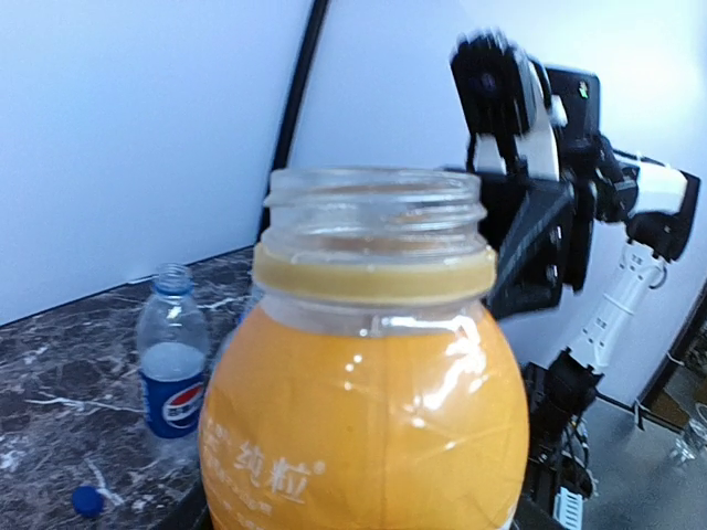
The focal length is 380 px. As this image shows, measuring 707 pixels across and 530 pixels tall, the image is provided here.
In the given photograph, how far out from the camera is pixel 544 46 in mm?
577

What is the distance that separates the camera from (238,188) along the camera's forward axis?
2.789 feet

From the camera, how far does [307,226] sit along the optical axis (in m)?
0.059

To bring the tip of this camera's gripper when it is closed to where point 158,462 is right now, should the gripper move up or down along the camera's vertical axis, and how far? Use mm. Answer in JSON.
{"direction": "down", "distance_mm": 159}

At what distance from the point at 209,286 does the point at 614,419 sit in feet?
2.856

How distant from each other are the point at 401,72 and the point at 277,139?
34.6 cm

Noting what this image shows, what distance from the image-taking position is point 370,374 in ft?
0.182

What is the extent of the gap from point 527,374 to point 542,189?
654mm

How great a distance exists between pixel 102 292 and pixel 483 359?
27.92 inches

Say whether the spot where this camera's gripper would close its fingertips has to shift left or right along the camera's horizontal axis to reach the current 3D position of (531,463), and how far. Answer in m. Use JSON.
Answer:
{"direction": "right", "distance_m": 0.046}

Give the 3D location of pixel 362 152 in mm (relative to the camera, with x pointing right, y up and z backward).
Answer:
(42, 256, -829)

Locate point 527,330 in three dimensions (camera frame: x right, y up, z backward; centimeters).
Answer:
(39.5, -13.8, -74.7)

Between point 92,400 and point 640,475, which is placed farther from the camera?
point 640,475

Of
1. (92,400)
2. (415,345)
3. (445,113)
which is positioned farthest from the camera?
(445,113)

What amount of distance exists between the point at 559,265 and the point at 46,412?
1.717 ft

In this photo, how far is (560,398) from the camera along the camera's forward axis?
49.0 cm

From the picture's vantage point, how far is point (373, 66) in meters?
0.763

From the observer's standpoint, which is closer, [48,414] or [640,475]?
[48,414]

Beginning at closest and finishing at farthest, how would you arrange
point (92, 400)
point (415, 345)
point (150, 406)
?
1. point (415, 345)
2. point (150, 406)
3. point (92, 400)

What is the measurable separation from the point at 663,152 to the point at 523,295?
654mm

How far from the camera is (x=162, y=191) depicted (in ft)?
2.177

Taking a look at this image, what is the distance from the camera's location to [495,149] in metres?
0.198

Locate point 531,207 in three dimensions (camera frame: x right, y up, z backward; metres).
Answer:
(0.088, 0.028, -0.162)

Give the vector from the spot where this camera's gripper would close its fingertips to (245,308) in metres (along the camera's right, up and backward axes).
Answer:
(-0.183, -0.023, -0.585)

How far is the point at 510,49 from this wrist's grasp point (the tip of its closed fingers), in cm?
18.0

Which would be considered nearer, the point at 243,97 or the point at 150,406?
the point at 150,406

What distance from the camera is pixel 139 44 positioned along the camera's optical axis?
481 millimetres
